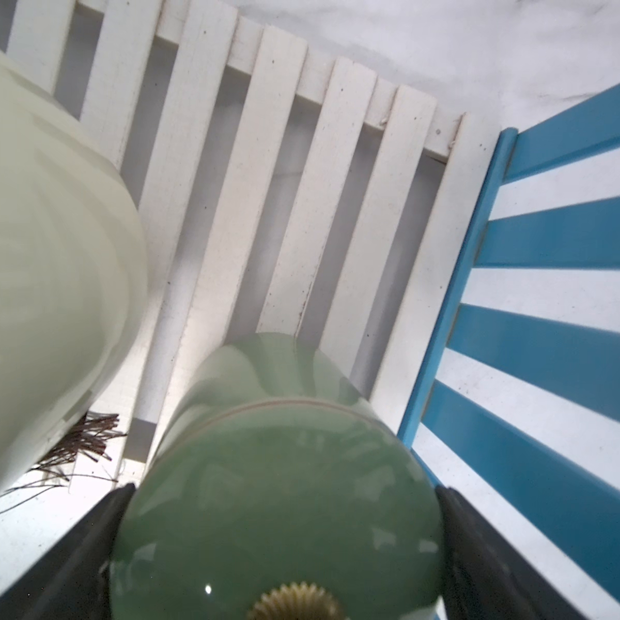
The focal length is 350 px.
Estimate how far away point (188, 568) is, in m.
0.06
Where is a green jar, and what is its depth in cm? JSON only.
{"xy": [285, 494], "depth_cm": 6.6}
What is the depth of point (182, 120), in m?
0.15
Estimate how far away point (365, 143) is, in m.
0.17
